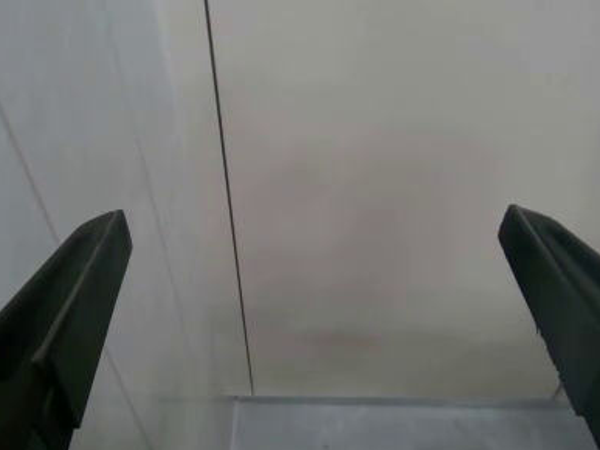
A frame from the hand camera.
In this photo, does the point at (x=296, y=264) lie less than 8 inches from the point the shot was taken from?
No.
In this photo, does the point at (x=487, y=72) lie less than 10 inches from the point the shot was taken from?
No.
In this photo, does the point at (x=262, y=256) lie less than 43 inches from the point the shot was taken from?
Yes.
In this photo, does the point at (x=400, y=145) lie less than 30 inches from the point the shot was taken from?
Yes.
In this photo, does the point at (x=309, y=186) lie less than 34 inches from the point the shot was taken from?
Yes.
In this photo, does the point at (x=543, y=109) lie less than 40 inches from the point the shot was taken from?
Yes.
